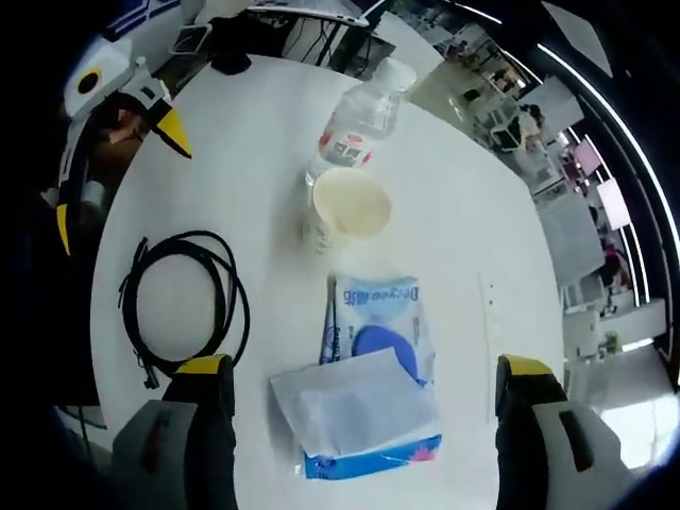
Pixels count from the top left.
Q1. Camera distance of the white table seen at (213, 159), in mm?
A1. 212 mm

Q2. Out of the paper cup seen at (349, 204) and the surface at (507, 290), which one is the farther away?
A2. The surface at (507, 290)

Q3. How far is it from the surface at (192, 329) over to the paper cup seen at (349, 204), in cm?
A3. 19.1 cm

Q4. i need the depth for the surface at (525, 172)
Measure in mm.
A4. 2507 mm

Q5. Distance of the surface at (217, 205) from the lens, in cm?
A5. 20.3 cm

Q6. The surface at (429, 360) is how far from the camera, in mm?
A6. 242 mm

